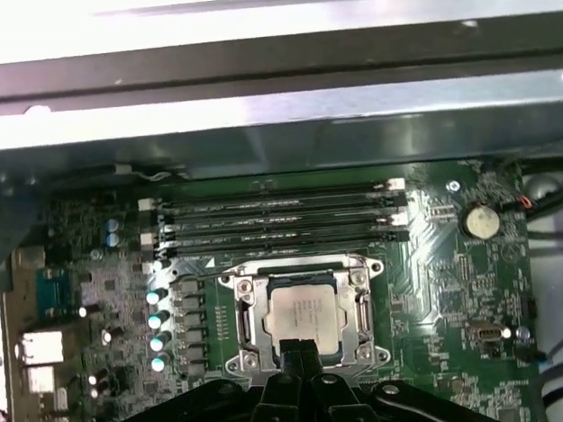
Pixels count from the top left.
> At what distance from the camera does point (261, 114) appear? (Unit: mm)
About 76 mm.
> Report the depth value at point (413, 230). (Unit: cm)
I'd estimate 22.3 cm.
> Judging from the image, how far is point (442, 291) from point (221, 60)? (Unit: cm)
Best guess: 20.3 cm.
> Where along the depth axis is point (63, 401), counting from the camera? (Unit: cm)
Roughly 20.8 cm from the viewpoint.
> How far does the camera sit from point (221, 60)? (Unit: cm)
Roughly 7.5 cm.
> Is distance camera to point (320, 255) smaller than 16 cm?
No
